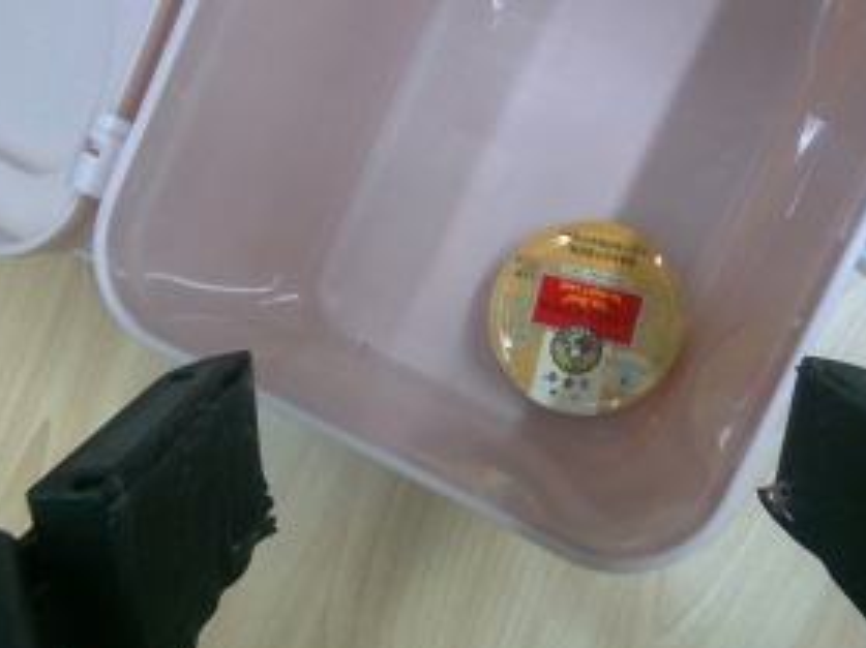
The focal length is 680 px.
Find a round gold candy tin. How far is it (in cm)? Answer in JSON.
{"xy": [588, 311], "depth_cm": 24.4}
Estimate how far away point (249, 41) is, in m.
0.174
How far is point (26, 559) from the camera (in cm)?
6.5
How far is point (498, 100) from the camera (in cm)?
26.1
